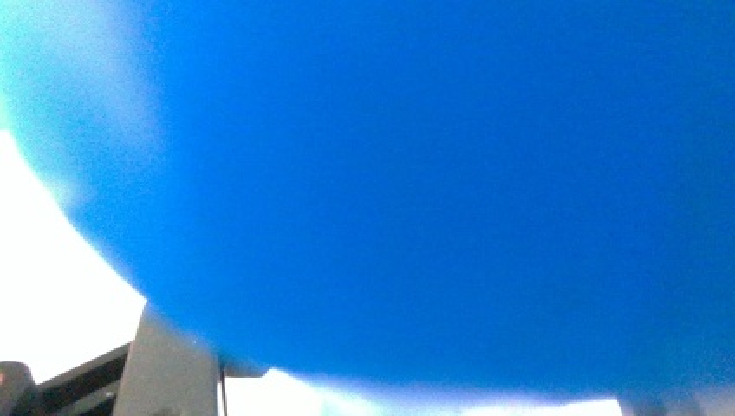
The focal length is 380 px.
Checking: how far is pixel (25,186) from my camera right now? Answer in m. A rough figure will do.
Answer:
That's 0.25 metres.
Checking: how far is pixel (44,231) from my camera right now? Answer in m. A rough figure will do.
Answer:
That's 0.22 metres.
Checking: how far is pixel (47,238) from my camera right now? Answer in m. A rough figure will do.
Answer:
That's 0.22 metres.
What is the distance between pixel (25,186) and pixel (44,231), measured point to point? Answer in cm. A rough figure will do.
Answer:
Estimated: 6 centimetres.
